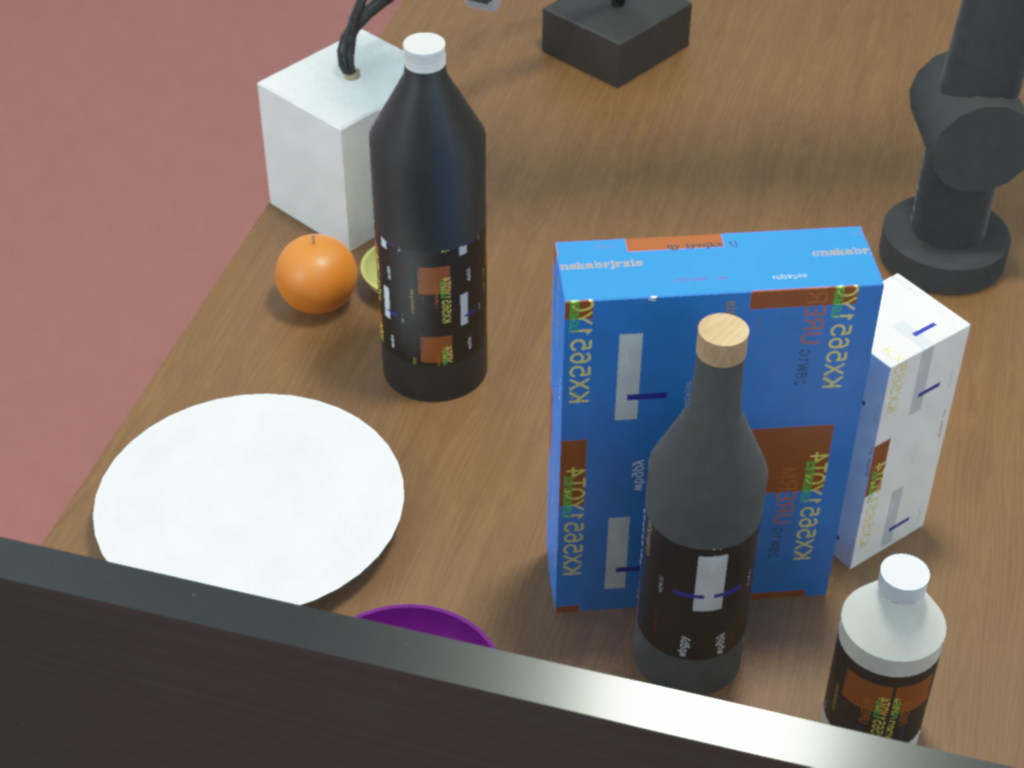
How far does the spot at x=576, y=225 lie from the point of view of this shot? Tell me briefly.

Estimated at 1.60 m.

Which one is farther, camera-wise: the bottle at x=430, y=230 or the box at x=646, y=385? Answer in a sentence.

My answer is the bottle.

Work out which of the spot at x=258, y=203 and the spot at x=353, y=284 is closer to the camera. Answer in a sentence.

The spot at x=353, y=284 is nearer.

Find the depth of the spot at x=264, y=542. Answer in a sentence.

It's roughly 1.30 m from the lens.

